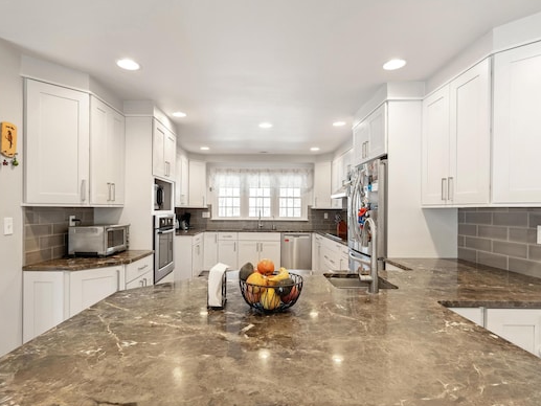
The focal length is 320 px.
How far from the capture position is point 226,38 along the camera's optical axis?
2044 millimetres

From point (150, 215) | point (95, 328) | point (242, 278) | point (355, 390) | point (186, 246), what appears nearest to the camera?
point (355, 390)

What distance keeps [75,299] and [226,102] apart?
222cm

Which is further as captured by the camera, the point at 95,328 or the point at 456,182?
the point at 456,182

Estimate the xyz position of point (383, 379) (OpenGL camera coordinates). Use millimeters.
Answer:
(268, -421, -775)

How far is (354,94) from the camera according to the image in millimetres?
3096

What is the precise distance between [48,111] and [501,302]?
314 cm

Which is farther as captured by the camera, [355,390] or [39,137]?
[39,137]

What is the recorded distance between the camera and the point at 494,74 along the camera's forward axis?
6.54ft

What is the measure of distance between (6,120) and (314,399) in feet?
8.40

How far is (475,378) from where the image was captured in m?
0.79

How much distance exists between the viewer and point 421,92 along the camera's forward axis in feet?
9.15

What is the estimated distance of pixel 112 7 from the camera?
1725 millimetres

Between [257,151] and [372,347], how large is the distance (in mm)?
5293

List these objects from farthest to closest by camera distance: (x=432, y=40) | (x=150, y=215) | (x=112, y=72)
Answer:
(x=150, y=215)
(x=112, y=72)
(x=432, y=40)

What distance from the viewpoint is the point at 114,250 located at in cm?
287

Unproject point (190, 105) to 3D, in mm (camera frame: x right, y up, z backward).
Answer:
(-839, 1025, -3352)

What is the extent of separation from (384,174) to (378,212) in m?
0.34

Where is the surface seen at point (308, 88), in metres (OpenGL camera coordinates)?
(0.34, 1.03, -2.93)

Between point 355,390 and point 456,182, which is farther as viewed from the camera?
point 456,182

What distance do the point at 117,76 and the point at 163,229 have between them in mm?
1621

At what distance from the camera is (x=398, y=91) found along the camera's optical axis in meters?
2.79

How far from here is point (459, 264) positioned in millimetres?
2558
